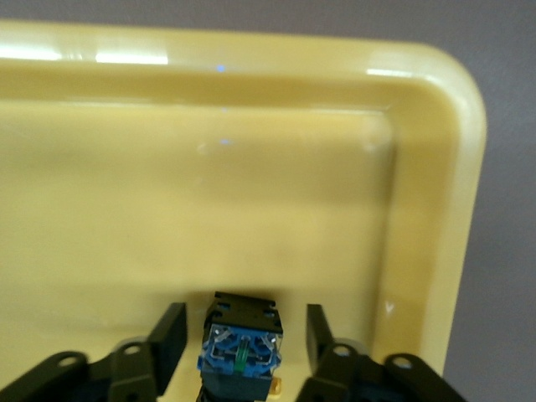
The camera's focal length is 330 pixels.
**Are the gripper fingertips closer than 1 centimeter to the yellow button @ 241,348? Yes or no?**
no

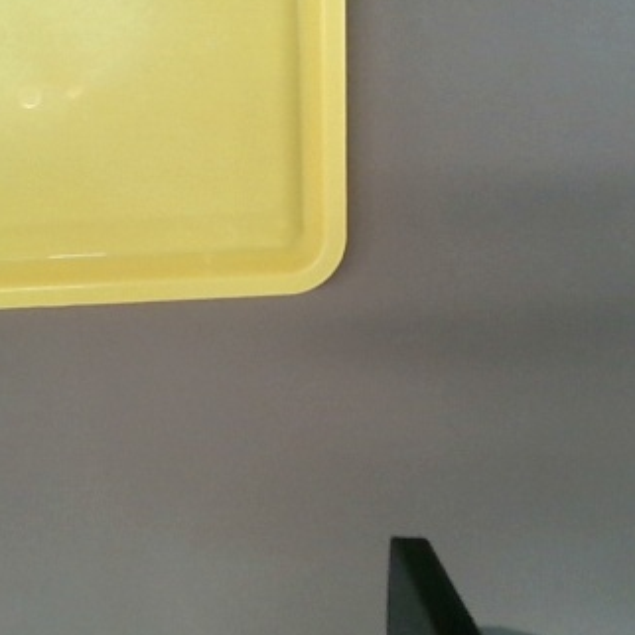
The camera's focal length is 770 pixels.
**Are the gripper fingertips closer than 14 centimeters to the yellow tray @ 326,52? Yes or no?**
no

